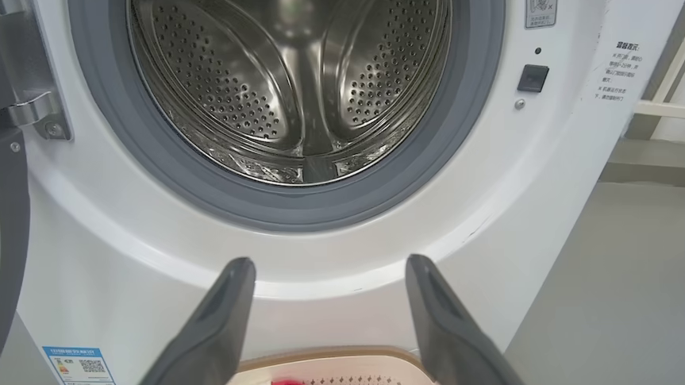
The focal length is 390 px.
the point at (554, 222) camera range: 40.3 centimetres.
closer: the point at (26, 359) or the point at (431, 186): The point at (431, 186).
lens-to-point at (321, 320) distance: 44.8 centimetres.
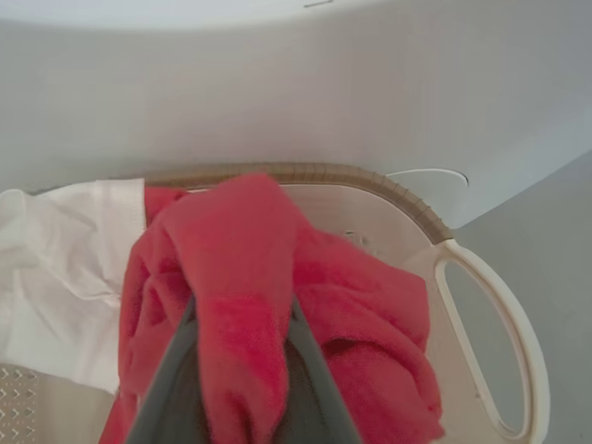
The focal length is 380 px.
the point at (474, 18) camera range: 13.9 centimetres.
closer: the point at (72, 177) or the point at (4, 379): The point at (72, 177).
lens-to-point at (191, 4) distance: 12.4 centimetres.
